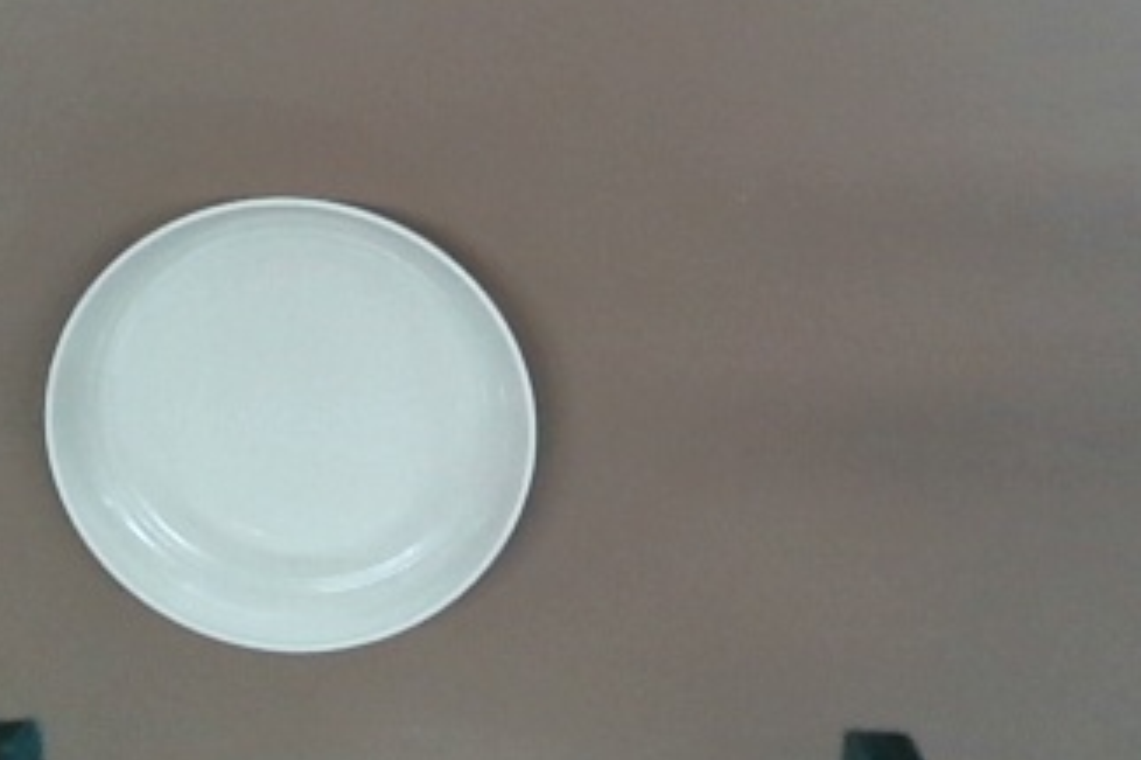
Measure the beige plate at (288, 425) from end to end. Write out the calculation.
Actual span ~ 19.9 cm
Edge pixels: (47, 427), (537, 427)
Span in the image = 537 - 47 = 490 px
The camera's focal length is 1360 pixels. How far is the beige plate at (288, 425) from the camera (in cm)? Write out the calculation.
Distance = focal length * actual span / span in the image = 1360 * 19.9 / 490 = 55.2 cm
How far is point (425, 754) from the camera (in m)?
0.622
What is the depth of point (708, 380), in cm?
57.2
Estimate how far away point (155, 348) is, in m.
0.560
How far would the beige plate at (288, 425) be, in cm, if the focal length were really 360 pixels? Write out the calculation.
Distance = focal length * actual span / span in the image = 360 * 19.9 / 490 = 14.6 cm
